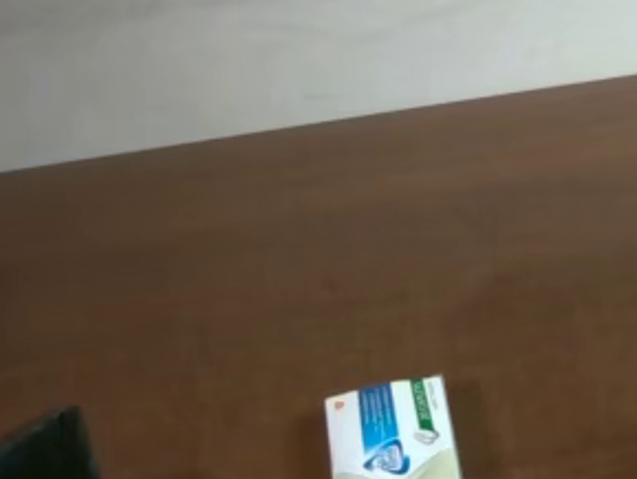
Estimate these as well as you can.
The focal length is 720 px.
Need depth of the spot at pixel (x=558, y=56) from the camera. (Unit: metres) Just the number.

0.58

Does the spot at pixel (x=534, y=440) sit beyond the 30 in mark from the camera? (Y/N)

N.

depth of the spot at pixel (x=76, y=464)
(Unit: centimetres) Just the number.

10

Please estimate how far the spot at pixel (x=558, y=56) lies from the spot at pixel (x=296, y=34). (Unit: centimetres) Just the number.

22

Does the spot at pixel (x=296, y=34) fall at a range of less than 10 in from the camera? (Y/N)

N.

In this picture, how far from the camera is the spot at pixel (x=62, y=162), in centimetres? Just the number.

65

